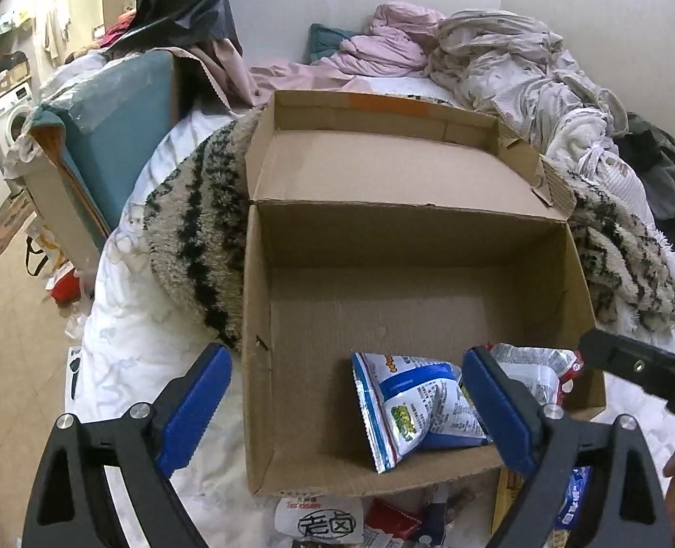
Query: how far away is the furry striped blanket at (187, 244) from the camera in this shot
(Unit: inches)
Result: 9.8 in
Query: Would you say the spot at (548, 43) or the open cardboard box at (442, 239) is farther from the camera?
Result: the spot at (548, 43)
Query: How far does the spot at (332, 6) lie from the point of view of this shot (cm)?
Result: 100.6 cm
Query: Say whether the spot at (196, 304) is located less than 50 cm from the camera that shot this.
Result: yes
